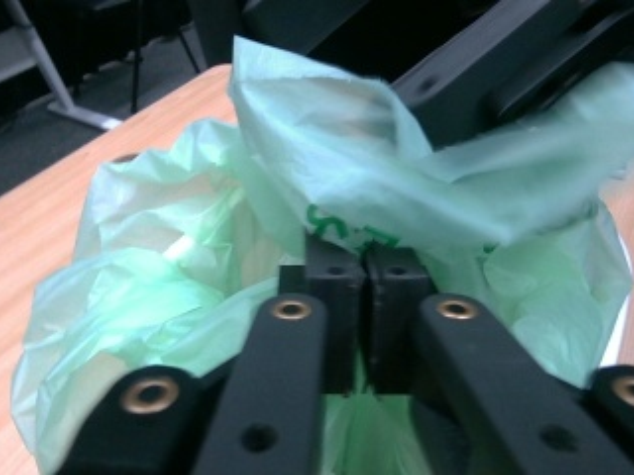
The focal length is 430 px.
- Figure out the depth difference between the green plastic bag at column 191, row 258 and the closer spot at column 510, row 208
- Just about 3.8 centimeters.
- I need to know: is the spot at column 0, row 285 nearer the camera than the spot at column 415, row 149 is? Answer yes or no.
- no
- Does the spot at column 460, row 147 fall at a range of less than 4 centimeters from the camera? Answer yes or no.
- no
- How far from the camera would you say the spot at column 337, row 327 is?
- 8.2 centimeters, roughly.
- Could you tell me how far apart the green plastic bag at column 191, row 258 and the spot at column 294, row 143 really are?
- About 5.8 centimeters apart.
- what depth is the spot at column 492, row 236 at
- It's about 9.2 centimeters away.
